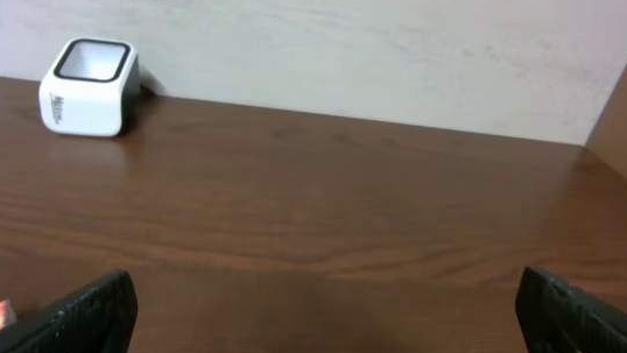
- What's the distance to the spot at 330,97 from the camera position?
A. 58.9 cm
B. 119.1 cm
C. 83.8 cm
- A
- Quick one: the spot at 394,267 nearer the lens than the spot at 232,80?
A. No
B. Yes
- B
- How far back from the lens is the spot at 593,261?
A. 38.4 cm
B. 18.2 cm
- A
